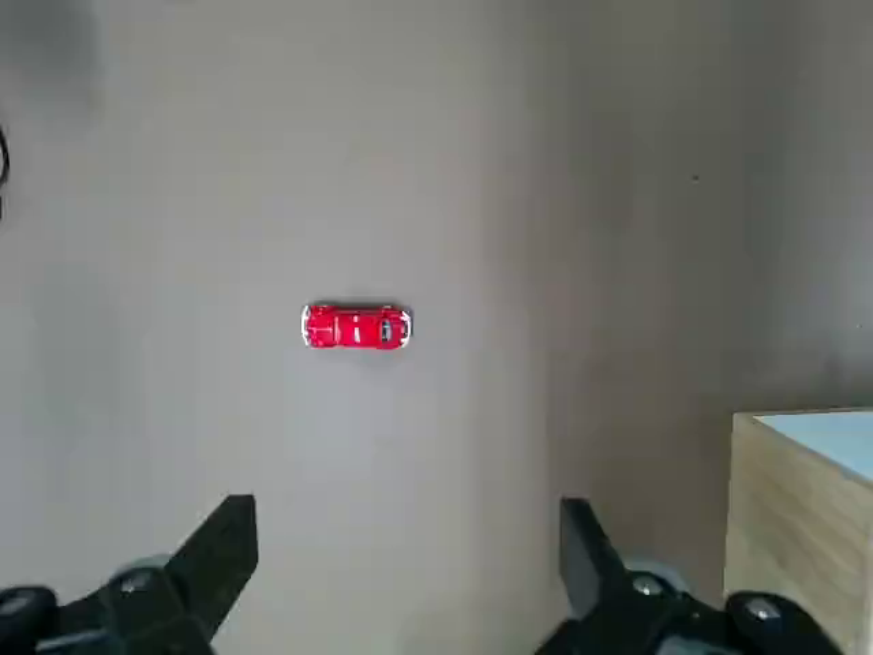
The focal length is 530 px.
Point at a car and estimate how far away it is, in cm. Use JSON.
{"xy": [356, 328], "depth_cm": 55.9}
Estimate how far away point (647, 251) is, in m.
0.568
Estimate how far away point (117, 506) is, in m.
0.626
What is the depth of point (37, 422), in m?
0.608
